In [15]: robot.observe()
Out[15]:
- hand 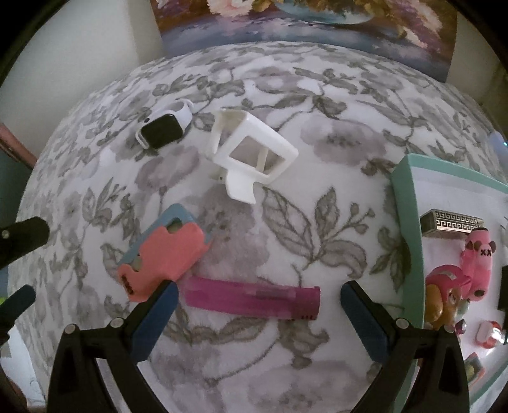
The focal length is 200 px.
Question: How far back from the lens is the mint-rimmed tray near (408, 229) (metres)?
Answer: 0.098 m

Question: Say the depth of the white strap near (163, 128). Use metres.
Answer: 0.148 m

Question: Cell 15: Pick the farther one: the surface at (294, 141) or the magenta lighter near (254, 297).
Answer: The surface at (294, 141)

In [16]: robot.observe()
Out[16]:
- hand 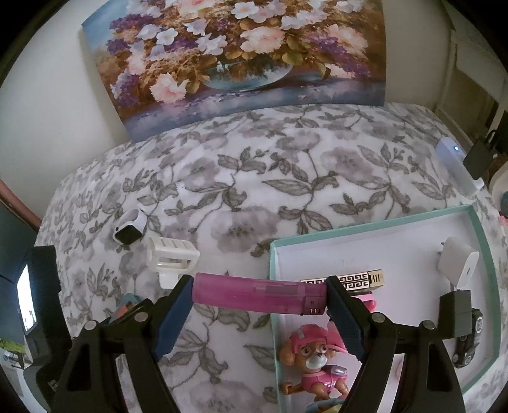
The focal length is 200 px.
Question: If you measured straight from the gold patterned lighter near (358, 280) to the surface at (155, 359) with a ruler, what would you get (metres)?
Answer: 0.159 m

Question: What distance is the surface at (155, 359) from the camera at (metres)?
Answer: 0.048 m

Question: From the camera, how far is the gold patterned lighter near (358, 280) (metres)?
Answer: 0.149 m

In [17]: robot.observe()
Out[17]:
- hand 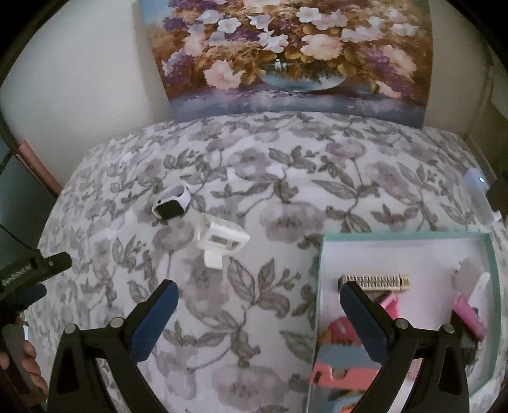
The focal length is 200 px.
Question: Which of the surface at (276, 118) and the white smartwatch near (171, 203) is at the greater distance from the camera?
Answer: The surface at (276, 118)

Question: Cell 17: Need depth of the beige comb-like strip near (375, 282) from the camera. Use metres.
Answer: 0.156 m

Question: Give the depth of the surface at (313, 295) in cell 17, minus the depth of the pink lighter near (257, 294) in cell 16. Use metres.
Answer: 0.083 m

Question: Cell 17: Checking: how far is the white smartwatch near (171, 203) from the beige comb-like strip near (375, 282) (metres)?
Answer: 0.255 m

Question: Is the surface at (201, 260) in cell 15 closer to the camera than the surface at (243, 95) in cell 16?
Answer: Yes

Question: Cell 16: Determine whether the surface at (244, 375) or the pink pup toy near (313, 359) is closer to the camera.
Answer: The pink pup toy near (313, 359)

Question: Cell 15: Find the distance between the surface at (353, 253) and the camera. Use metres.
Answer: 0.113 m

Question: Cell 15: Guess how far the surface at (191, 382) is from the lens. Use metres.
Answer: 0.096 m

